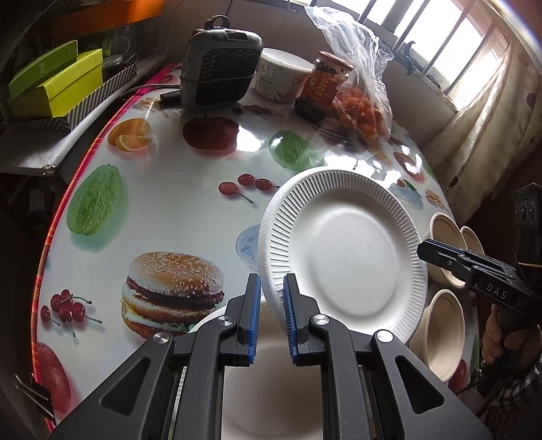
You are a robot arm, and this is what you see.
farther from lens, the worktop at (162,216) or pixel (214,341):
The worktop at (162,216).
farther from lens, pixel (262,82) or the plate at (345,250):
Pixel (262,82).
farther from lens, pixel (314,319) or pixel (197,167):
Pixel (197,167).
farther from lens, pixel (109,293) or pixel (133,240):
Pixel (133,240).
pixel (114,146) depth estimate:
20 cm.
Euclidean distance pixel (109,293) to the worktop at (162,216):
9 cm.
